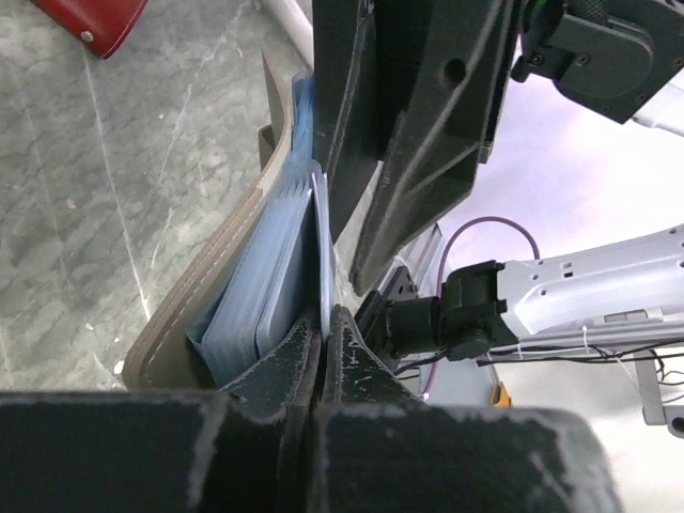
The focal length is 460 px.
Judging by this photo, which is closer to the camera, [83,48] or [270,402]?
[270,402]

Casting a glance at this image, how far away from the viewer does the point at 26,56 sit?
0.253m

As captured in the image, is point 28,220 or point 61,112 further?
point 61,112

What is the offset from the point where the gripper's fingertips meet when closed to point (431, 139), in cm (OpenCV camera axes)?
(3.5, -6.0, 1.3)

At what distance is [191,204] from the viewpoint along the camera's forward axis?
33.3cm

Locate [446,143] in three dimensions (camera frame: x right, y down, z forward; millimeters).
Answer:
(44, -47, 192)

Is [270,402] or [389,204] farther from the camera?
[389,204]

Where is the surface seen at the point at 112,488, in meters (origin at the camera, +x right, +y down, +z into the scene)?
(-0.015, 0.015, 0.030)

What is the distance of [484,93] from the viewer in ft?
0.587

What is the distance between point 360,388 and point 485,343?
39.5 cm

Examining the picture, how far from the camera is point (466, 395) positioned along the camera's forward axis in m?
0.748

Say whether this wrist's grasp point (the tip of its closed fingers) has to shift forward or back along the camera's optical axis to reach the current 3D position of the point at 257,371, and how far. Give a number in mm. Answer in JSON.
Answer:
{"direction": "back", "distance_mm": 59}

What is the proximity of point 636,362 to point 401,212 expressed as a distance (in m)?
0.772

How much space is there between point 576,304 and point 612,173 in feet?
1.073

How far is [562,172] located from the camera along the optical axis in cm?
66.3

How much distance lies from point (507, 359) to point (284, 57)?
0.624 m

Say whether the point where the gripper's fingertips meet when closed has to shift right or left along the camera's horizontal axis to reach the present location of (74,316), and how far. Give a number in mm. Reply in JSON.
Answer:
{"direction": "left", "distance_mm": 140}

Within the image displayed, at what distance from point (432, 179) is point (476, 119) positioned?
0.097 feet

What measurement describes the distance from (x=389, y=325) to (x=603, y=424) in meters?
0.831

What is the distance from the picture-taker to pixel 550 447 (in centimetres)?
3.2

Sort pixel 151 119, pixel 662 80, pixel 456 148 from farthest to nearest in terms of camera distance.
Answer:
1. pixel 151 119
2. pixel 662 80
3. pixel 456 148

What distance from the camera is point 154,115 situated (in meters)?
0.319

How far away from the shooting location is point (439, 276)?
2.308 ft

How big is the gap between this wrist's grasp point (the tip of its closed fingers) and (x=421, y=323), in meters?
0.366

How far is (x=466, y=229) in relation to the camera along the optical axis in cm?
76.8

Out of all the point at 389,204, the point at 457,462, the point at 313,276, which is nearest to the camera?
the point at 457,462

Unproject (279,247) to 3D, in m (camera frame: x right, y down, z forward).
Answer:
(-0.018, -0.003, 0.132)
